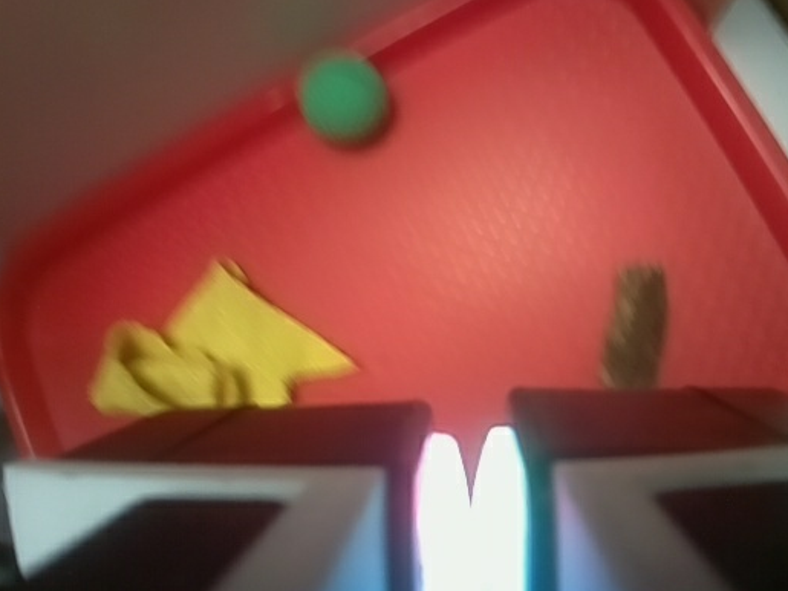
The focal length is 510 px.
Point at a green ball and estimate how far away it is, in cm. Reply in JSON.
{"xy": [343, 94], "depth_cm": 21.2}
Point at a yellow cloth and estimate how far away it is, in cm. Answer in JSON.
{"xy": [227, 352], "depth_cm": 22.7}
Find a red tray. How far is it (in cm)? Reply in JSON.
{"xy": [574, 138], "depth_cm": 22.9}
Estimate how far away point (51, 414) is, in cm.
24.3
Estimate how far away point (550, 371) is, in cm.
22.1
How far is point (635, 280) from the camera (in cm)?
22.0
